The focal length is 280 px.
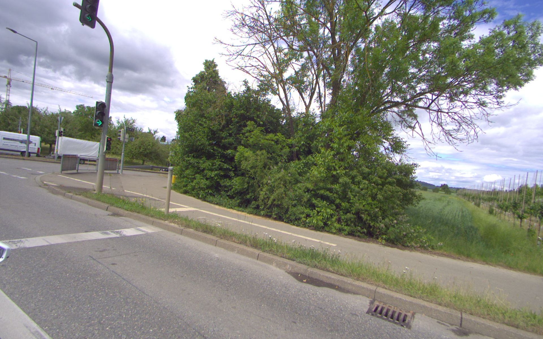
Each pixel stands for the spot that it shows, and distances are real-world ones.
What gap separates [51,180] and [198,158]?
21.1 feet

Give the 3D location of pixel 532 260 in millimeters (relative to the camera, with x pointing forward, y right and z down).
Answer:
(8896, 8297, 2573)

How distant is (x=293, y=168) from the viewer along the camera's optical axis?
38.5 feet

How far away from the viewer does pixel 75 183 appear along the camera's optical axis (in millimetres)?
12693

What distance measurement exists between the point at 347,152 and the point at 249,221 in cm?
504

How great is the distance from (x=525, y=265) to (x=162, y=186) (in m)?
17.0

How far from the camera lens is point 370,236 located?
1019 cm

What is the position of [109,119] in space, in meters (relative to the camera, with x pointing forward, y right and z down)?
(9.75, -5.72, -1.94)

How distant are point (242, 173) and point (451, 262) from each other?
8.72 m

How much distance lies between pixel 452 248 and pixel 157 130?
63.1 meters

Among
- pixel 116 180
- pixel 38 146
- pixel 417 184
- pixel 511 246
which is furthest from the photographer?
pixel 38 146

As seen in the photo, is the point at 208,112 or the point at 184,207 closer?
the point at 184,207

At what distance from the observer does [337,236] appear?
379 inches

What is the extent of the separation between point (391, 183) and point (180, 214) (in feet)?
24.5

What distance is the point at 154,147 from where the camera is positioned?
46.6 metres

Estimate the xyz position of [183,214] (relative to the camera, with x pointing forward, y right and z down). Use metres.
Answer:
(9.07, -2.88, 1.17)

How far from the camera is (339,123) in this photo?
10.9 metres

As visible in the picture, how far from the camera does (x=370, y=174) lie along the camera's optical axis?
1055 centimetres

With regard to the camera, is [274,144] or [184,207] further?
[274,144]

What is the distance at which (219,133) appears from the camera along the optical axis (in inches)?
515

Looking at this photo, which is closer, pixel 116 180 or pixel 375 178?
pixel 375 178

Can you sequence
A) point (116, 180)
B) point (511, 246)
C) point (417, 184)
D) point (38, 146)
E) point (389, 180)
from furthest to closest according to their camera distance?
1. point (38, 146)
2. point (116, 180)
3. point (511, 246)
4. point (417, 184)
5. point (389, 180)

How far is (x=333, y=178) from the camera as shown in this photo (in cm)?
1163
